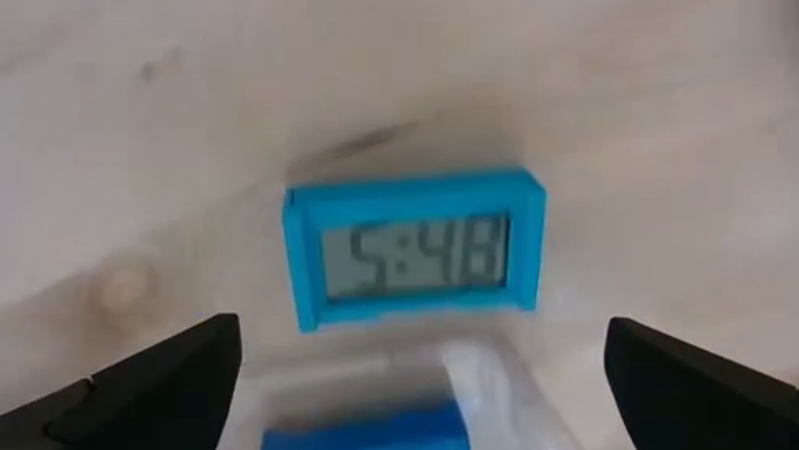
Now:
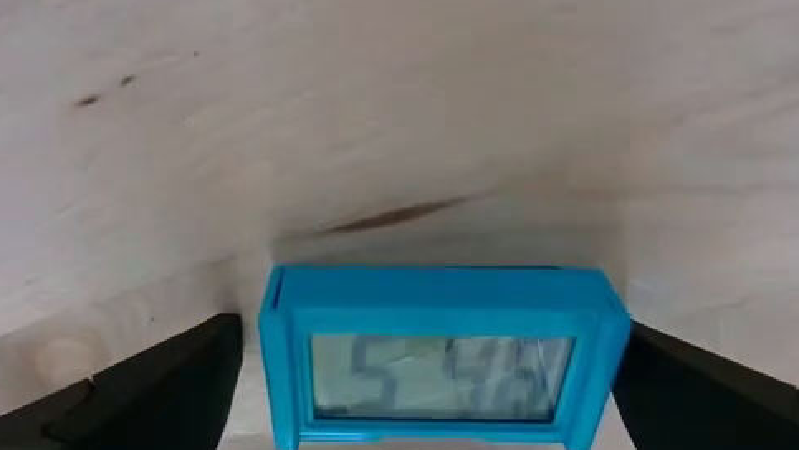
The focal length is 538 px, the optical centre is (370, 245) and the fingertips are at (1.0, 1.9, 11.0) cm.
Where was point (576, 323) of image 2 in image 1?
[509, 195]
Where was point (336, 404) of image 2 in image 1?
[343, 289]
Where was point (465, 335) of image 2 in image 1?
[431, 216]
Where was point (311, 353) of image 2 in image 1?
[322, 245]
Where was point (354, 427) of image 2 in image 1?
[359, 308]
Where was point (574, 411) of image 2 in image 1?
[519, 273]
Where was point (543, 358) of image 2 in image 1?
[490, 233]
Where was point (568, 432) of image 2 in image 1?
[518, 292]
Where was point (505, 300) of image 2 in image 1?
[455, 191]
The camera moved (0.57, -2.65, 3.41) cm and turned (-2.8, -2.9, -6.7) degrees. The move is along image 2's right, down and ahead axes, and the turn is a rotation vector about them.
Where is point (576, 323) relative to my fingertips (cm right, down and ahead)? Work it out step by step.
In image 1: (509, 195)
Lens distortion: small
Corrected for the turn = (509, 195) rotated by (2.8, 2.9, 6.7) degrees = (546, 186)
Disparity in y = 186 − 323 = -137 px
Pixels from centre = 186 − 245 = -59 px
Depth = (focal length × move down − pixels from centre × move ahead) / disparity = (538 × (-2.65) − (-59) × 3.41) / (-137) = (-1425.7 − (-201.19)) / (-137) = -1224.51 / (-137) = 8.9 cm
Right of the camera = (x − centre x) × depth / focal length = (576 − 370) × 8.9 / 538 = 3.4 cm
Down from the camera = (y − centre y) × depth / focal length = (323 − 245) × 8.9 / 538 = 1.3 cm
From the fingertips = (right, down, depth) − fingertips = (3.4, 1.3, 8.9) − (1.0, 1.9, 11.0) = (2.4, -0.6, -2.1) cm
Between the fingers? maybe
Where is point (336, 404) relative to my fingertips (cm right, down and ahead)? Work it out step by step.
In image 1: (343, 289)
Lens distortion: small
Corrected for the turn = (343, 289) rotated by (2.8, 2.9, 6.7) degrees = (367, 261)
Disparity in y = 261 − 404 = -143 px
Pixels from centre = 261 − 245 = 16 px
Depth = (focal length × move down − pixels from centre × move ahead) / disparity = (538 × (-2.65) − 16 × 3.41) / (-143) = (-1425.7 − 54.56) / (-143) = -1480.26 / (-143) = 10.4 cm
Right of the camera = (x − centre x) × depth / focal length = (336 − 370) × 10.4 / 538 = -0.7 cm
Down from the camera = (y − centre y) × depth / focal length = (404 − 245) × 10.4 / 538 = 3.1 cm
From the fingertips = (right, down, depth) − fingertips = (-0.7, 3.1, 10.4) − (1.0, 1.9, 11.0) = (-1.7, 1.2, -0.6) cm
Between the fingers? yes
